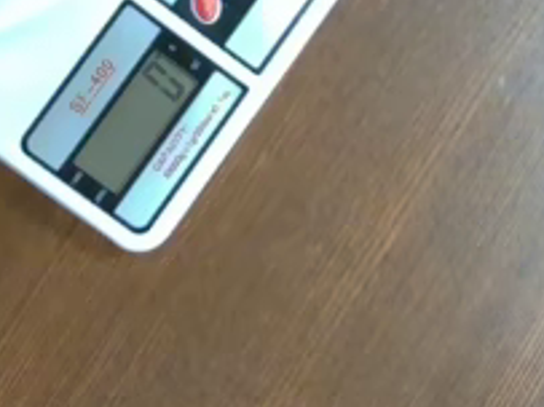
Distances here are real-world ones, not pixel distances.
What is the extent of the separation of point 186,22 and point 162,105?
0.032 metres

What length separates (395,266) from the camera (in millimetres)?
339

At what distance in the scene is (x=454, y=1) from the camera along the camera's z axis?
1.186 feet

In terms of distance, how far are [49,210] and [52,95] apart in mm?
44

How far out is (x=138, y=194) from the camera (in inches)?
12.29

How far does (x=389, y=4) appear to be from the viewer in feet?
1.173

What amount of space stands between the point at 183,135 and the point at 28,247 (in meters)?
0.072

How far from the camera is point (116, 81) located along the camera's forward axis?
0.314 metres

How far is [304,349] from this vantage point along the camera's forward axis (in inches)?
12.93

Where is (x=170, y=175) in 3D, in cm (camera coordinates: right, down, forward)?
(-3.7, -1.0, 31.6)

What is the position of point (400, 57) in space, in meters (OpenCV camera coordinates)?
(0.048, -0.056, 0.354)

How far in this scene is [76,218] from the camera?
1.061ft

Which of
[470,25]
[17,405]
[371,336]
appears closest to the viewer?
[17,405]

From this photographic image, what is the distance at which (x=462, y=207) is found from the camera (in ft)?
1.140

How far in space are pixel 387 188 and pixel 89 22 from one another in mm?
128

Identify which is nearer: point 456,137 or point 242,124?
point 242,124

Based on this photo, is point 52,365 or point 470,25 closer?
point 52,365

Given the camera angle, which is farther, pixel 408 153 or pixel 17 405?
pixel 408 153

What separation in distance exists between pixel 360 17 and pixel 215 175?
8.5 cm

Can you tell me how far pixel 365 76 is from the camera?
0.351 m

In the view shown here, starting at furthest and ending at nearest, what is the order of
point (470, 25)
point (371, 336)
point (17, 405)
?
1. point (470, 25)
2. point (371, 336)
3. point (17, 405)

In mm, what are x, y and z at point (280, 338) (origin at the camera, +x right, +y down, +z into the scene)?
(2, 51, 328)

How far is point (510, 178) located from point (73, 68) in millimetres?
171
